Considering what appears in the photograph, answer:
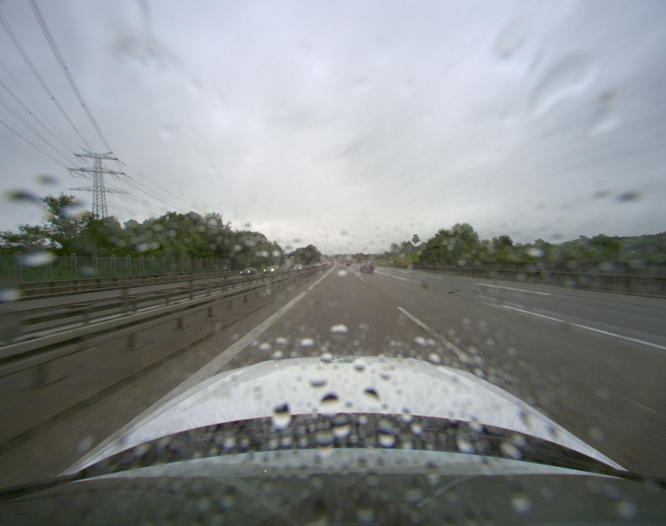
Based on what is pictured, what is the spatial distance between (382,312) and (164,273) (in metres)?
38.3

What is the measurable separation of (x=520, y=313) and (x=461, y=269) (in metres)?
24.1

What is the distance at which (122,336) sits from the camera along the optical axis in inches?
153

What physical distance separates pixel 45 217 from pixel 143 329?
64.3m

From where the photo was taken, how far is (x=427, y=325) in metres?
5.97

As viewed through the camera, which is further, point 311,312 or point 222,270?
point 222,270

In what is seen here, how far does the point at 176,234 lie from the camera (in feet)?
186

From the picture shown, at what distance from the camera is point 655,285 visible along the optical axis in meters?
12.1

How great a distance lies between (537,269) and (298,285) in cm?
1859

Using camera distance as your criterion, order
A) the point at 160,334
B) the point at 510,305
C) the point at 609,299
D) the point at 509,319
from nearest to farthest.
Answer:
1. the point at 160,334
2. the point at 509,319
3. the point at 510,305
4. the point at 609,299

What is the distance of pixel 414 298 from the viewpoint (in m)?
10.7

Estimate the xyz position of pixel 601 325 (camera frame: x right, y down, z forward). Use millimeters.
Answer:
(6113, 1454, 5766)

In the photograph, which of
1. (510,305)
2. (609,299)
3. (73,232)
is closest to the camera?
(510,305)

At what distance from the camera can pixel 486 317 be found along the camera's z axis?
679 centimetres

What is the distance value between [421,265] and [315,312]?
4332cm

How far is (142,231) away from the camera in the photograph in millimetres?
54463

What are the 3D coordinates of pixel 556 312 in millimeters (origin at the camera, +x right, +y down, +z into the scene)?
(6424, 1486, 7308)

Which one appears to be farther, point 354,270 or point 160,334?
point 354,270

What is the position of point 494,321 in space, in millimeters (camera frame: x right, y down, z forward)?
(3995, 1518, 6341)

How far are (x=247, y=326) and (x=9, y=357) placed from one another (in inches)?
153

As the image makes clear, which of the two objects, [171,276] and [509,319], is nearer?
[509,319]

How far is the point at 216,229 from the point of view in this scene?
57288mm

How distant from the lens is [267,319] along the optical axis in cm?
698
